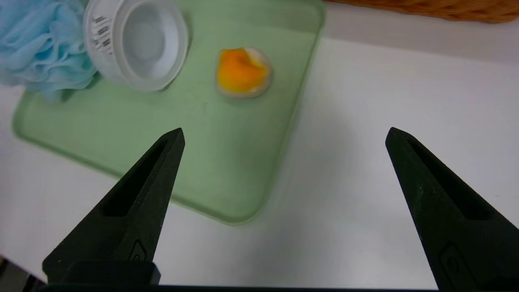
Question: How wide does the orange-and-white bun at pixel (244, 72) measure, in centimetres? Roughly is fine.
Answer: 6 centimetres

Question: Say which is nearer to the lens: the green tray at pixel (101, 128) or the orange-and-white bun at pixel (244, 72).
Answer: the orange-and-white bun

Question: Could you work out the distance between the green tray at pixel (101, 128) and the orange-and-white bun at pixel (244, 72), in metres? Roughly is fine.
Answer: 0.21 metres

